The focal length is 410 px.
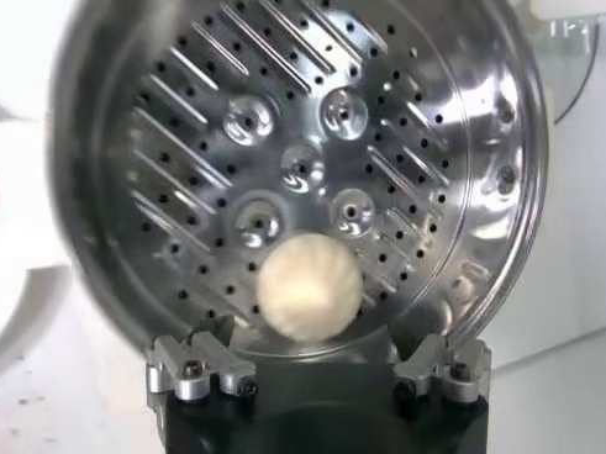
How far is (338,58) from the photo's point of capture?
0.969ft

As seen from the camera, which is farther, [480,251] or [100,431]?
[100,431]

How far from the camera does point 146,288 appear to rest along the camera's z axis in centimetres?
27.6

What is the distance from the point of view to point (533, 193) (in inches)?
10.88

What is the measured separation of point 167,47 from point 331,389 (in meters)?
0.235

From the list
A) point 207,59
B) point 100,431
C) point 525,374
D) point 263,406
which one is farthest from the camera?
point 525,374

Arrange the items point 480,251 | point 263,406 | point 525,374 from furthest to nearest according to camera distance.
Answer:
point 525,374 → point 480,251 → point 263,406

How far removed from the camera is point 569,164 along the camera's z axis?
555 millimetres

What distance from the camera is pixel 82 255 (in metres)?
0.206

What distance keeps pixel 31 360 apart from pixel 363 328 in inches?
12.89

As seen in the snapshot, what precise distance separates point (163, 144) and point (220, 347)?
163 millimetres

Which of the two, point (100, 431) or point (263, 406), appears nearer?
point (263, 406)

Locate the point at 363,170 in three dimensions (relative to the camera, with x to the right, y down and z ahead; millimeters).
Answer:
(46, -43, 311)

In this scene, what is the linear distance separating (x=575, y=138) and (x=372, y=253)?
415mm

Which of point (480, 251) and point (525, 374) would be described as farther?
point (525, 374)

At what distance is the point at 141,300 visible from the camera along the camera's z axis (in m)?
0.258

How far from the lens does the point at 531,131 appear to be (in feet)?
0.893

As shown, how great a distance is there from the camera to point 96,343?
405mm

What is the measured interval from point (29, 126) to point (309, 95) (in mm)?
176

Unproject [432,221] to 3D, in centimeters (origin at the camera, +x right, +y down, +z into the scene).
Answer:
(10.6, -0.5, 33.4)

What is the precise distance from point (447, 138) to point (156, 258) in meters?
0.242

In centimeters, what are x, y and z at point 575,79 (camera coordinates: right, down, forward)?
(36.2, -19.6, 54.2)

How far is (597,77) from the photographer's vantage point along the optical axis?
1.818 feet
